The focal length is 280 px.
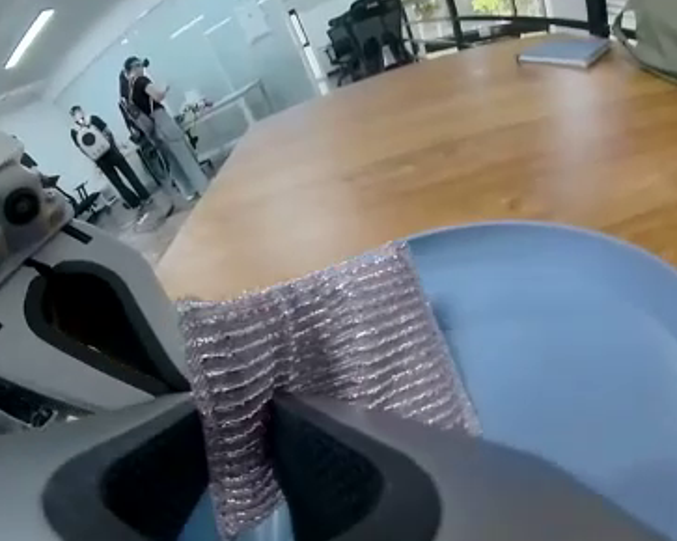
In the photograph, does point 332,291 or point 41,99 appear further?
point 41,99

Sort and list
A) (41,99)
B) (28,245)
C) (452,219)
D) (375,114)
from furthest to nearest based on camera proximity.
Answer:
1. (41,99)
2. (375,114)
3. (452,219)
4. (28,245)

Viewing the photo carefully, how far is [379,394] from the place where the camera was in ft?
0.427

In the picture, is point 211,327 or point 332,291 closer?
point 211,327

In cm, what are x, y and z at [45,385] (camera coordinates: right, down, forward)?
(-10.0, 4.5, 6.1)

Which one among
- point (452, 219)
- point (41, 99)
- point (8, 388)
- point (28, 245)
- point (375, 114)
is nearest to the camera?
point (8, 388)

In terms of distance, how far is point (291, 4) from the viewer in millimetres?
2752

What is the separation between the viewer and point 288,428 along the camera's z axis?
93mm

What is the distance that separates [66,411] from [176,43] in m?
4.461

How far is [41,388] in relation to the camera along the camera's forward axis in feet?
0.194

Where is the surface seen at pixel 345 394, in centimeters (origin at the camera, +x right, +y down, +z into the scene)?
(0.5, 5.5, 12.3)

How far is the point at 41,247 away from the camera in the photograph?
80 millimetres

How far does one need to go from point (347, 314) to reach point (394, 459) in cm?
6.7

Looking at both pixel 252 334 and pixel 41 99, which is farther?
pixel 41 99

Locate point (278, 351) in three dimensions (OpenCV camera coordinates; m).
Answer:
(-0.022, 0.032, 0.107)

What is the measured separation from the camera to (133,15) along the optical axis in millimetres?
2240

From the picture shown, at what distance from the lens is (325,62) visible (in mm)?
3321

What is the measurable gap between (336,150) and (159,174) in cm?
295.8

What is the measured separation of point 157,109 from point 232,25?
1.703 metres

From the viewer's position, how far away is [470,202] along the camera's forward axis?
22.6 cm

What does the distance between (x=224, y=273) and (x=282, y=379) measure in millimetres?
170

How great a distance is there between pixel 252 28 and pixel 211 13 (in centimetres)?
57.9

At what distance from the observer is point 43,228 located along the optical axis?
79mm
